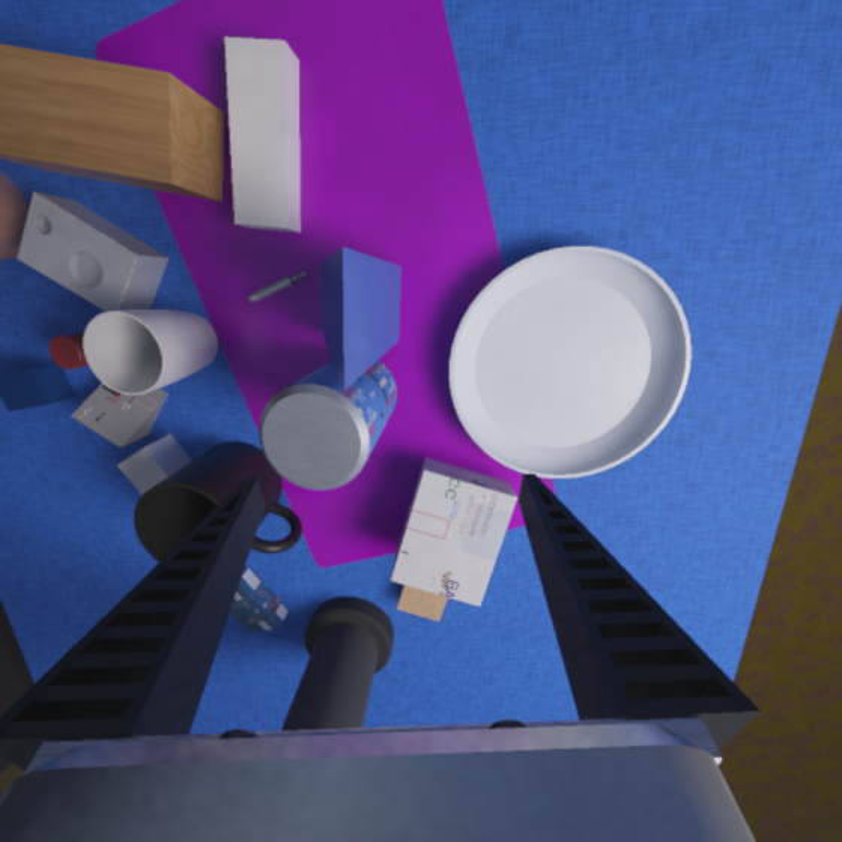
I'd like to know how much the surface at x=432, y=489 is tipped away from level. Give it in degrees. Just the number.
10
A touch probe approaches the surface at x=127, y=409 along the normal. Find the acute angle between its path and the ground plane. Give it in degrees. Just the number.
56
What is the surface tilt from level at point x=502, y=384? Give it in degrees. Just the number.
0
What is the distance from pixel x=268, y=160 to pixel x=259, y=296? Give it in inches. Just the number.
3.7
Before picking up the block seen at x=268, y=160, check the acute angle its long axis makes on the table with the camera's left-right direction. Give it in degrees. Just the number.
85
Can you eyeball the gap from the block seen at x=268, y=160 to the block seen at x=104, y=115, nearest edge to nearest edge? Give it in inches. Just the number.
0.6
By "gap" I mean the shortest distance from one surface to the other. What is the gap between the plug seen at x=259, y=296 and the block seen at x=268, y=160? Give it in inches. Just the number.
1.1
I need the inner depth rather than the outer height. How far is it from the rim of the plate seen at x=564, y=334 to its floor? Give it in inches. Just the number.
0.7
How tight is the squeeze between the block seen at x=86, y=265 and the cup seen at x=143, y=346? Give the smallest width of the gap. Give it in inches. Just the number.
0.5
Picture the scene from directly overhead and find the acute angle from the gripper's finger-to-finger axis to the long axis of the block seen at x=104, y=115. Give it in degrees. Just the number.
10
